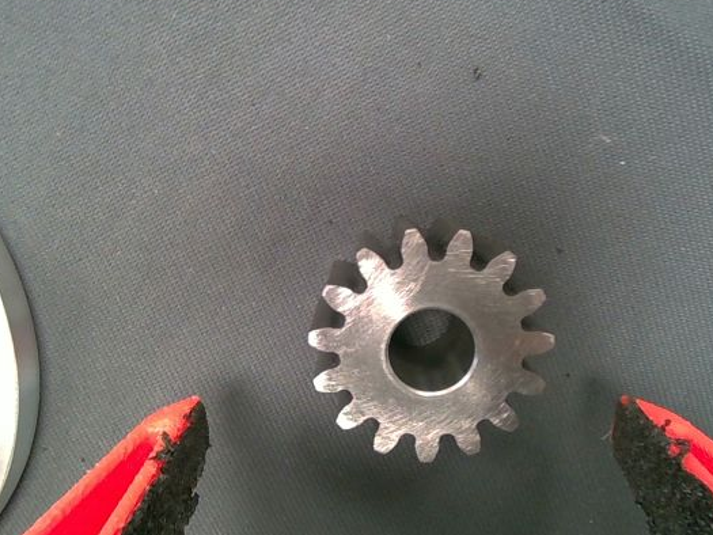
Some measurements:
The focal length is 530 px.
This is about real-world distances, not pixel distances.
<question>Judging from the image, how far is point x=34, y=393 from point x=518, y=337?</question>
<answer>roughly 10.2 cm</answer>
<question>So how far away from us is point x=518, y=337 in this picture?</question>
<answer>It's roughly 9.0 cm from the lens.</answer>
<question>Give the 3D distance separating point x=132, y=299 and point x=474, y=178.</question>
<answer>Straight line: 7.6 cm.</answer>
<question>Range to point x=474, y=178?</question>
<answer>It's roughly 10.7 cm from the lens.</answer>
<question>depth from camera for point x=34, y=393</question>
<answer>Maybe 11.3 cm.</answer>
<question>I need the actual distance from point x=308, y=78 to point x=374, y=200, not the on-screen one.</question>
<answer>Approximately 2.7 cm.</answer>
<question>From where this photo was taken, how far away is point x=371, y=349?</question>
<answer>I'd say 9.1 cm.</answer>
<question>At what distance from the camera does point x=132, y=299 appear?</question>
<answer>11.2 cm, roughly.</answer>
